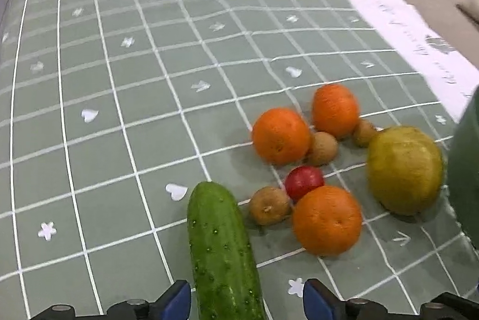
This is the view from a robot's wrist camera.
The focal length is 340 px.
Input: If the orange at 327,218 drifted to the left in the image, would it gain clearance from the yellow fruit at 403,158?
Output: yes
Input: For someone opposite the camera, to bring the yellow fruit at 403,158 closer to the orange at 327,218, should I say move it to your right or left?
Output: right
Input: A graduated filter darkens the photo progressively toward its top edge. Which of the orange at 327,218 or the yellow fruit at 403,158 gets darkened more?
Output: the yellow fruit
